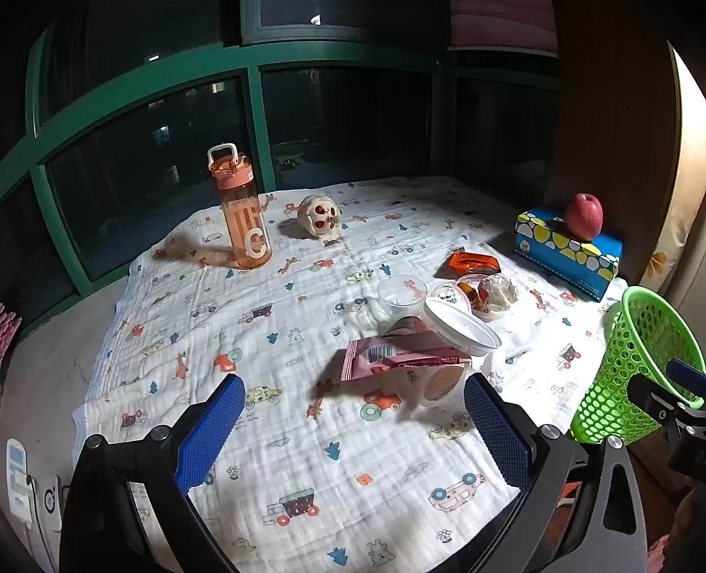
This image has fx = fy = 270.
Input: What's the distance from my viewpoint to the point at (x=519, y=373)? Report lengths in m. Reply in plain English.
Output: Around 0.279 meters.
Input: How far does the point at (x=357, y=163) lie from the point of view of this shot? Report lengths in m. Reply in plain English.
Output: Roughly 0.756 meters.
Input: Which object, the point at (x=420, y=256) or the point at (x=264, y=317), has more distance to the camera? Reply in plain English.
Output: The farther one is the point at (x=420, y=256).
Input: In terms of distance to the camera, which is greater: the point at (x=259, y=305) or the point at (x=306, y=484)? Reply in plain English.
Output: That's the point at (x=259, y=305).
